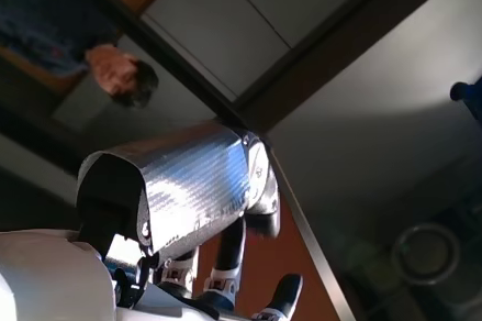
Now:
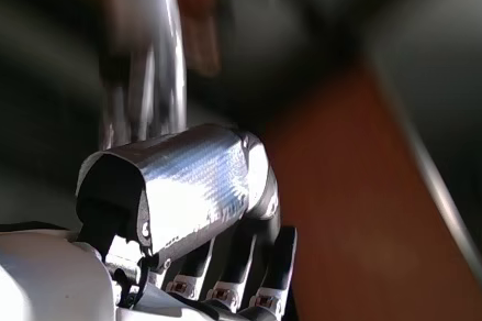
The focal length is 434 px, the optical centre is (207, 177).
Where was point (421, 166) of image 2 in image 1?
[309, 231]
